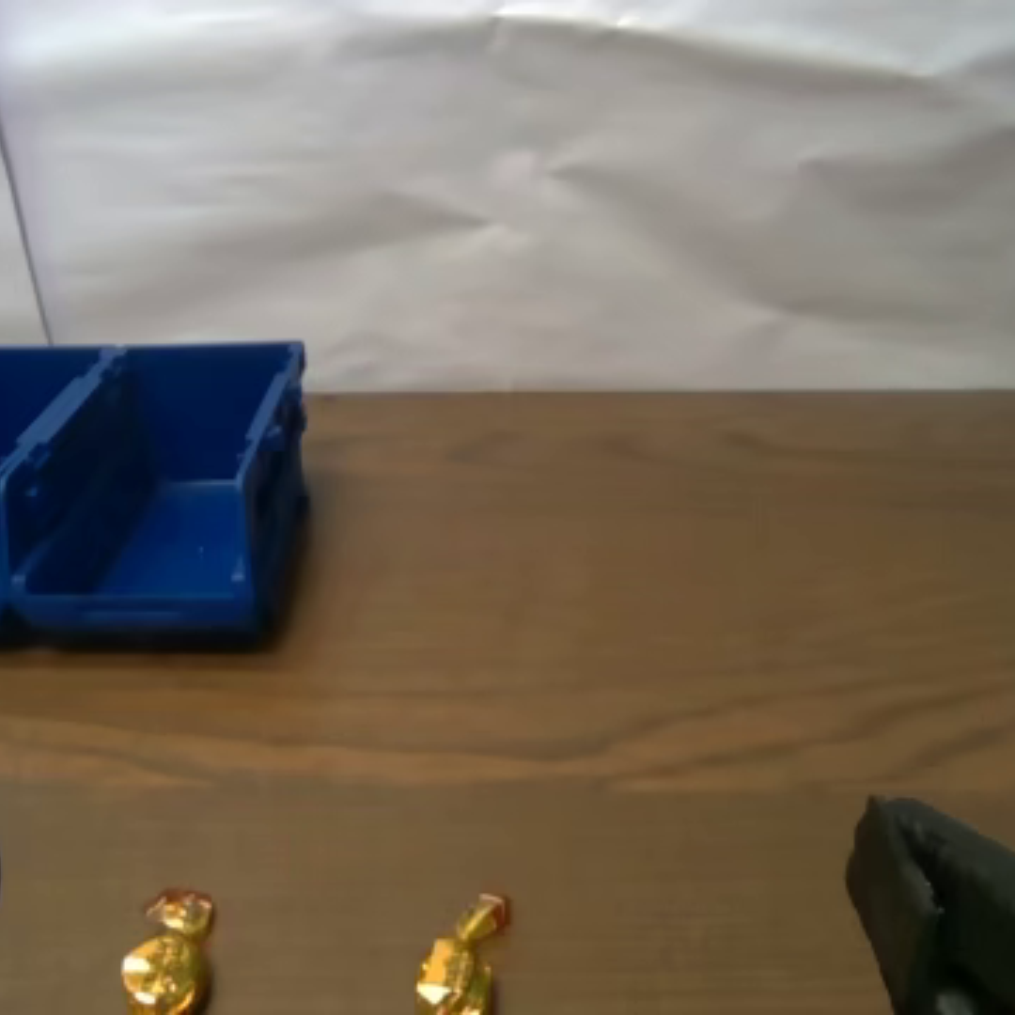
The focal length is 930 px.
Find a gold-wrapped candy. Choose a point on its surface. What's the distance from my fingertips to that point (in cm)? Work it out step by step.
Where the fingertips would meet: at (435, 800), depth ≈ 9.9 cm
Gold-wrapped candy: at (164, 968), depth ≈ 26.0 cm
Forward = object depth - fingertip depth = 26.0 - 9.9 = 16.1 cm
Right of the fingertips ≈ -7.6 cm
Down from the fingertips ≈ 9.7 cm
Distance = √(forward² + right² + down²) = √(16.1² + (-7.6)² + 9.7²) = 20.3 cm
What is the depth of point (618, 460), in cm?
53.0
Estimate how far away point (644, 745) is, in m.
0.34
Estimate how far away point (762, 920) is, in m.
0.28
